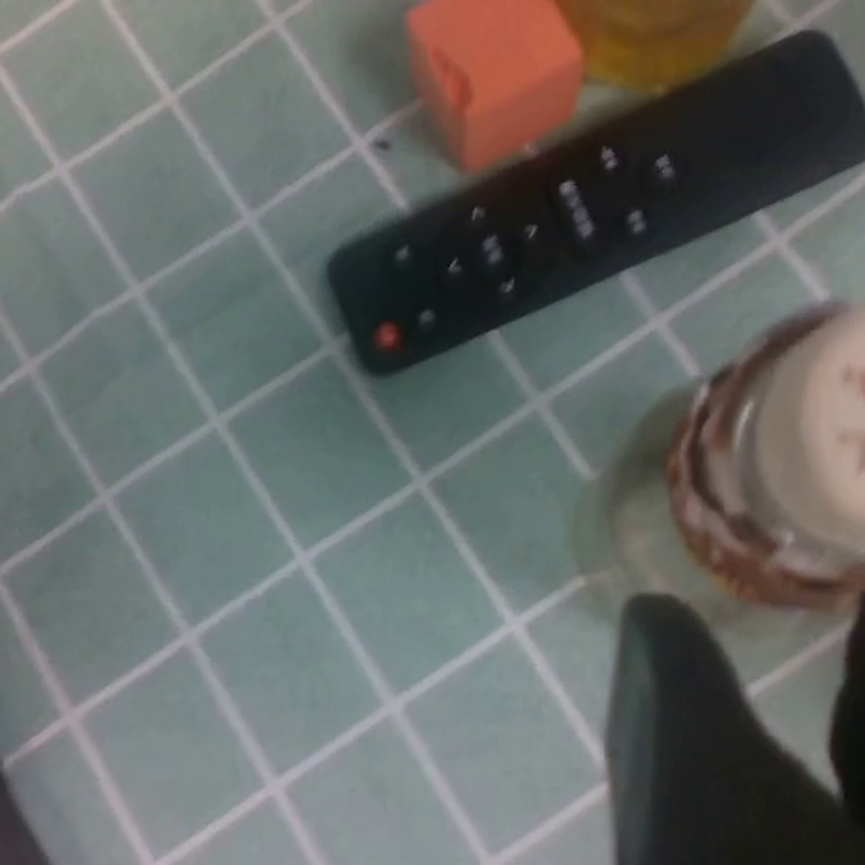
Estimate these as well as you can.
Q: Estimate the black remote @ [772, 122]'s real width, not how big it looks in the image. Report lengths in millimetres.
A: 42
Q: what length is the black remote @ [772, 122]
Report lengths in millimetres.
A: 162
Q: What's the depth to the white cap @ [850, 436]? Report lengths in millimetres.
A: 153
